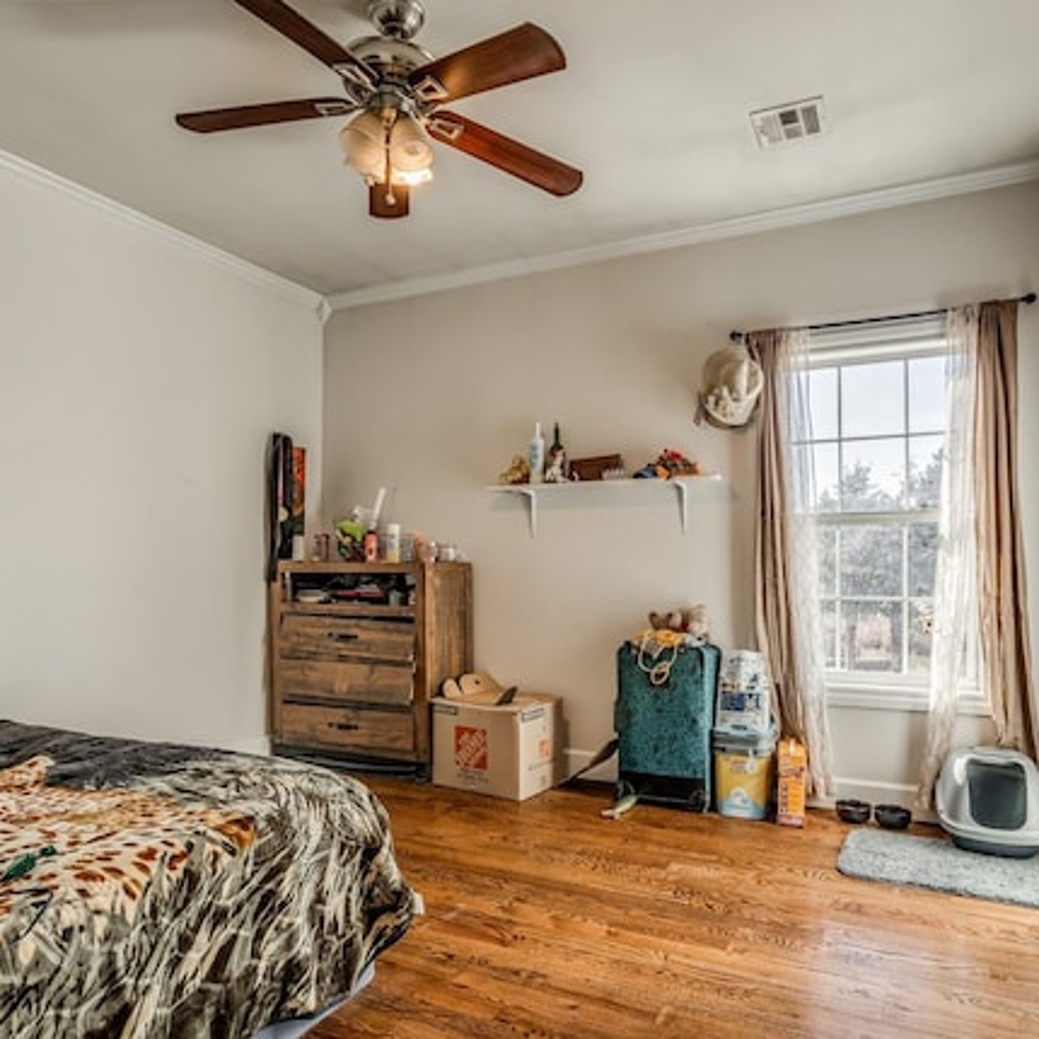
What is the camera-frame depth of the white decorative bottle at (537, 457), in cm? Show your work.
Edges: (538, 422), (537, 484)
Actual size across the view ≈ 31.9 cm
Size in pixels = sqrt((538 - 537)^2 + (484 - 422)^2) = 62 px
Focal length ≈ 770 px
Depth = focal length * actual size / size in pixels = 770 * 31.9 / 62 = 396.2 cm
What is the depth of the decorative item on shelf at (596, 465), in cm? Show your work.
Edges: (568, 471), (623, 464)
Actual size across the view ≈ 28.4 cm
Size in pixels = sqrt((623 - 568)^2 + (471 - 464)^2) = 55 px
Depth = focal length * actual size / size in pixels = 770 * 28.4 / 55 = 397.6 cm
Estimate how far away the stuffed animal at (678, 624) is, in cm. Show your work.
Edges: (648, 625), (707, 622)
Actual size across the view ≈ 28.1 cm
Size in pixels = sqrt((707 - 648)^2 + (625 - 622)^2) = 59 px
Depth = focal length * actual size / size in pixels = 770 * 28.1 / 59 = 366.7 cm
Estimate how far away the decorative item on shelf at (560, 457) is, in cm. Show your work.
Edges: (553, 423), (559, 483)
Actual size across the view ≈ 31.1 cm
Size in pixels = sqrt((559 - 553)^2 + (483 - 423)^2) = 60 px
Depth = focal length * actual size / size in pixels = 770 * 31.1 / 60 = 399.1 cm
